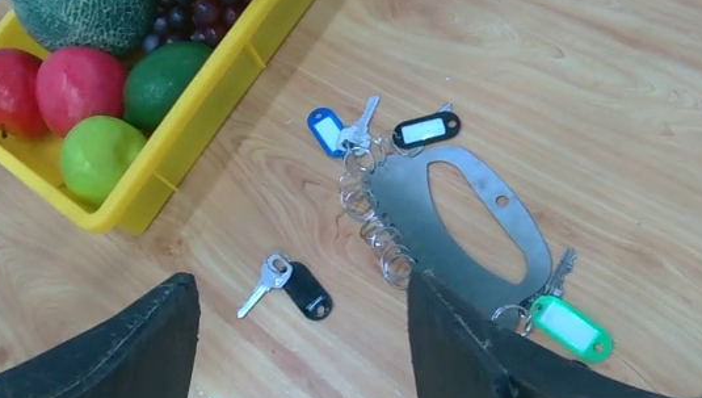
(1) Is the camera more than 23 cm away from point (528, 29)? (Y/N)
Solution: Y
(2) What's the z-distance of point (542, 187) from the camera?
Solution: 38.1 cm
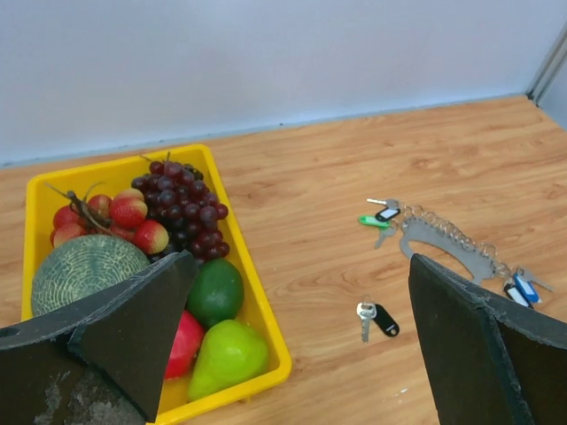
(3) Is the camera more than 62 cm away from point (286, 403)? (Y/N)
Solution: N
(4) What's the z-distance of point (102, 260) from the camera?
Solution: 38.5 cm
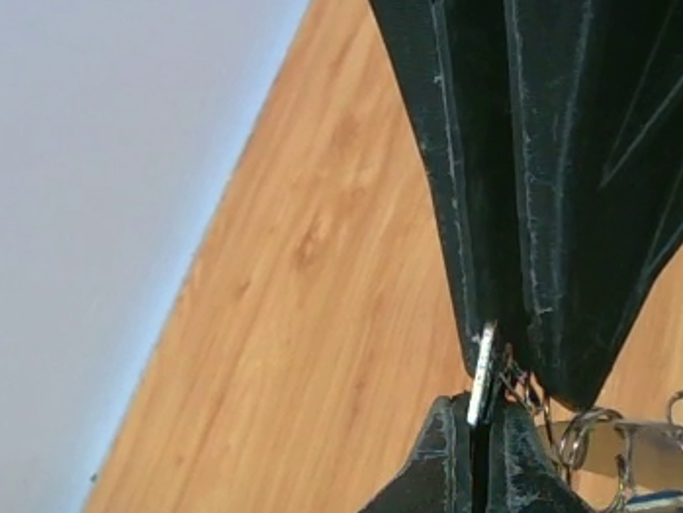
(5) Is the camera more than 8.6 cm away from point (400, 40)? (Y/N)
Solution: Y
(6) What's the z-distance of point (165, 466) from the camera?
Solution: 67.5 cm
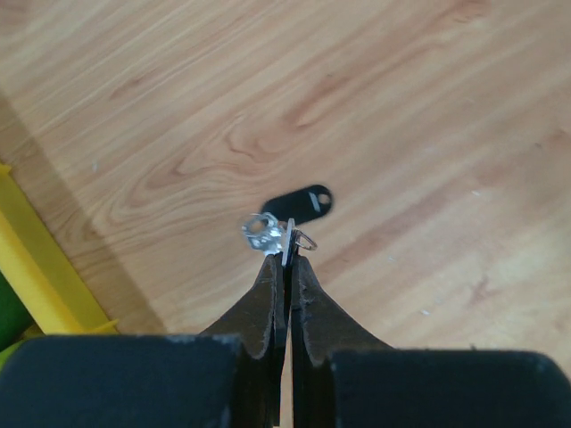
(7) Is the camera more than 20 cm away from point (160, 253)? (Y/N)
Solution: Y
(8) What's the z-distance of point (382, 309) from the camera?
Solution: 24.5 cm
